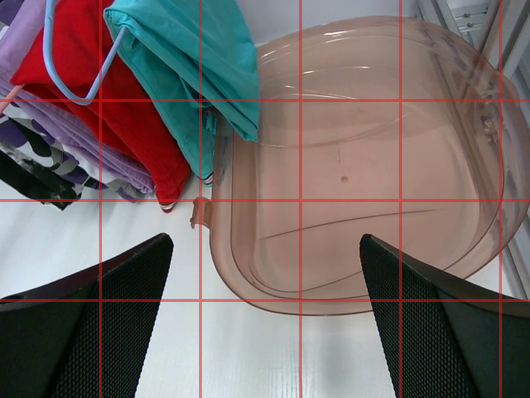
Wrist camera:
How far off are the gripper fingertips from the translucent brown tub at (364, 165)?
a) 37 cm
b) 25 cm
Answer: a)
